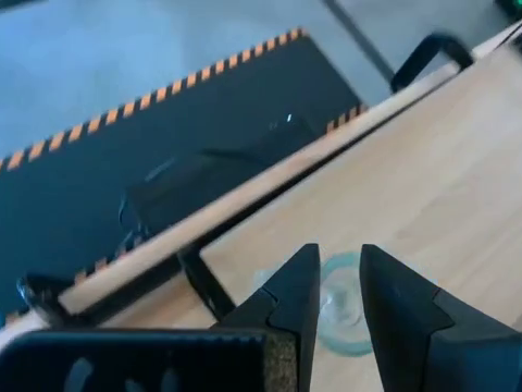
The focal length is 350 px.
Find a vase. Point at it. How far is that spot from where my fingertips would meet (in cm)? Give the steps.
Where the fingertips would meet: at (344, 260), depth: about 11.0 cm
Vase: at (343, 310), depth: about 25.3 cm
Ahead = object depth - fingertip depth = 25.3 - 11.0 = 14.3 cm
Right of the fingertips: about 1.2 cm
Down from the fingertips: about 6.1 cm
Total distance = sqrt(ahead^2 + right^2 + down^2) = sqrt(14.3^2 + 1.2^2 + 6.1^2) = 15.6 cm
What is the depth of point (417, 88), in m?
0.527
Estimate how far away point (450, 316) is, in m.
0.064
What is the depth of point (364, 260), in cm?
9.8
